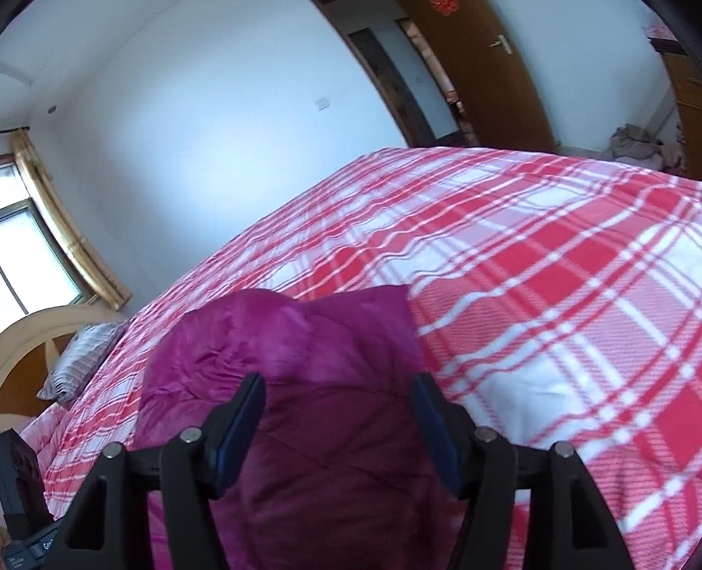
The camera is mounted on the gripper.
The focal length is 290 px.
Out of the point at column 213, row 209 and the point at column 450, row 128, closest to the camera is the point at column 213, row 209.
From the camera's viewpoint, the closer of the point at column 170, row 227 and the point at column 493, row 352 is the point at column 493, row 352.
Relative to the camera, the point at column 256, row 186 sits at a depth of 2.03 m.
The distance between the lens and the point at column 356, row 116 is 1.96 m.
